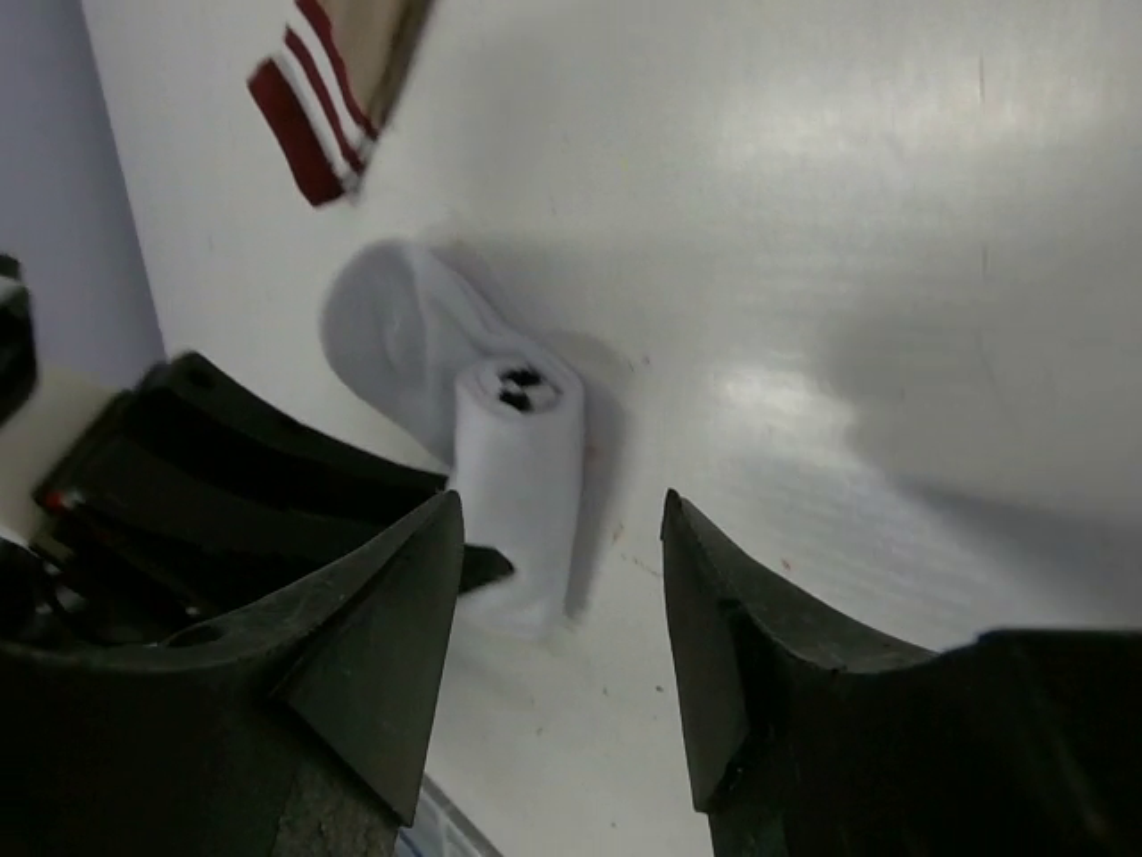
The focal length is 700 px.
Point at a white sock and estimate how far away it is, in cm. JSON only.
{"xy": [414, 340], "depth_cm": 27.4}
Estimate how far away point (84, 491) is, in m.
0.184
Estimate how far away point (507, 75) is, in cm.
21.2
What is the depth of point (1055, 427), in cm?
12.7
